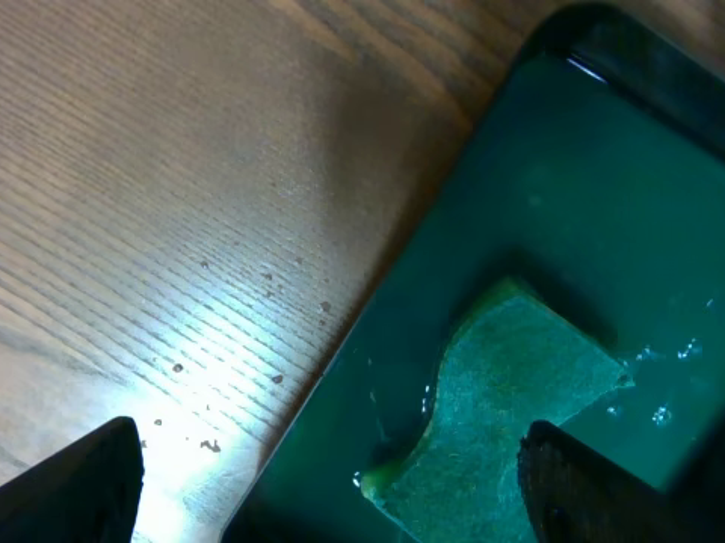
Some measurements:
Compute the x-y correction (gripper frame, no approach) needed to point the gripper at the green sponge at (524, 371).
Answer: 3.2 in to the right; 2.1 in down
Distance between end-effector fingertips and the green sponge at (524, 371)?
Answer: About 5.3 in
